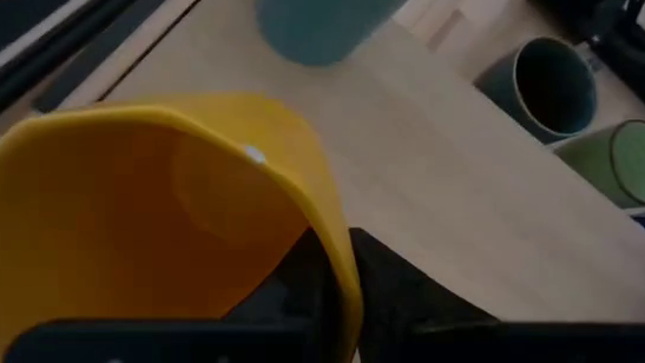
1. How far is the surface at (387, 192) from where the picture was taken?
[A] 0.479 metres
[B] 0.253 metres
B
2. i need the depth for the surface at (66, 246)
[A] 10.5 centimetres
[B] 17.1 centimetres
A
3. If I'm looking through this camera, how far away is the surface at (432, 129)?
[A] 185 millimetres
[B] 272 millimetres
B
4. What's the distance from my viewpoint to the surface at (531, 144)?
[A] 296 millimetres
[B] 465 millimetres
A
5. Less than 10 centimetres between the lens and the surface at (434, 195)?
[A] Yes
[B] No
B
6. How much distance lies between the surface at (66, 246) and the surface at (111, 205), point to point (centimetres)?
2.0 centimetres
